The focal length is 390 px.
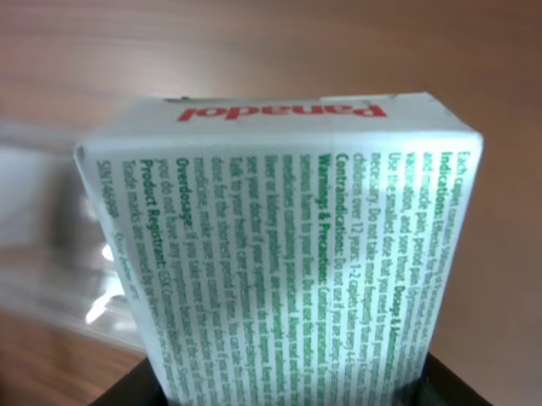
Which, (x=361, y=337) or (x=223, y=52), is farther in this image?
(x=223, y=52)

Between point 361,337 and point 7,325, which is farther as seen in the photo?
point 7,325

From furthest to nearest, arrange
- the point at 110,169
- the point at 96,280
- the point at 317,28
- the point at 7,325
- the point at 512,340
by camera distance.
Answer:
the point at 7,325, the point at 96,280, the point at 317,28, the point at 512,340, the point at 110,169

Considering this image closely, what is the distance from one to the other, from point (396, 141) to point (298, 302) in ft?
0.093

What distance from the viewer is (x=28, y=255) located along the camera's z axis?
1.374ft

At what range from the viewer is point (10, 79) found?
442 mm

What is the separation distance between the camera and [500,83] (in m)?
0.291

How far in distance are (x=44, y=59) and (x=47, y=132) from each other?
3.11 inches

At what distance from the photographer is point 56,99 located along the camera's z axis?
1.383 ft

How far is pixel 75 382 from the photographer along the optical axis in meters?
0.392

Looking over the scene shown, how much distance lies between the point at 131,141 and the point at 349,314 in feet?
0.133

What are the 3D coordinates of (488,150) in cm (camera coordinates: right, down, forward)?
(16.9, -4.1, 29.1)

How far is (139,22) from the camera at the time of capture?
1.302 ft

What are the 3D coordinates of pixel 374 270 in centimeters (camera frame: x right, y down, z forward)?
(1.5, 1.0, 5.7)

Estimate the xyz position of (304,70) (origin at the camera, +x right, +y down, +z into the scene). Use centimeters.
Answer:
(3.0, -11.6, 34.1)

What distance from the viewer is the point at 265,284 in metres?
0.058

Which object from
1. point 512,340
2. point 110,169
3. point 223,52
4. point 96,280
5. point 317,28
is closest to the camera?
point 110,169

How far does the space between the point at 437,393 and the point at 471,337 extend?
0.877 ft

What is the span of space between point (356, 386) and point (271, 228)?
37 mm

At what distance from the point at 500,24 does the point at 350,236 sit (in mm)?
327

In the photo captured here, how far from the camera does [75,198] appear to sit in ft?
1.329

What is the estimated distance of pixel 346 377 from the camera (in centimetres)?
6.8

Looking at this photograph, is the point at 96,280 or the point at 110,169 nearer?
the point at 110,169
